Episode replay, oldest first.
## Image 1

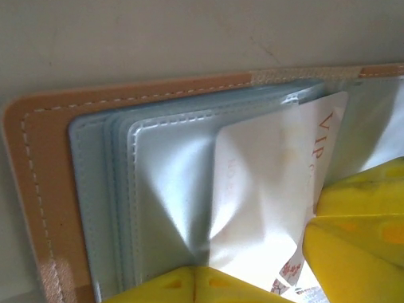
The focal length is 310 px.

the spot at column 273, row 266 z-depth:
109 mm
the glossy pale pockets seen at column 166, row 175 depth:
70 mm
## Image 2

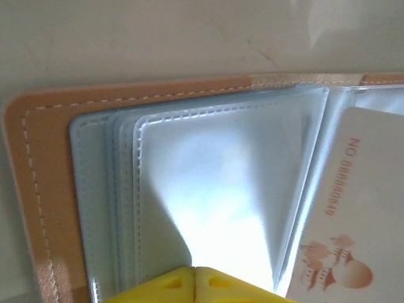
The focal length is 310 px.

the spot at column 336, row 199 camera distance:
103 mm
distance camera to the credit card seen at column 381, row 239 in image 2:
100 mm
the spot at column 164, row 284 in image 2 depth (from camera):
77 mm
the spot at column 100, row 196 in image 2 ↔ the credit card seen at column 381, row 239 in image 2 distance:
87 mm
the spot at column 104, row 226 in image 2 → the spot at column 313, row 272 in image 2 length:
78 mm
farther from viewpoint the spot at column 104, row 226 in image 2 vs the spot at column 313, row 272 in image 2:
the spot at column 313, row 272 in image 2
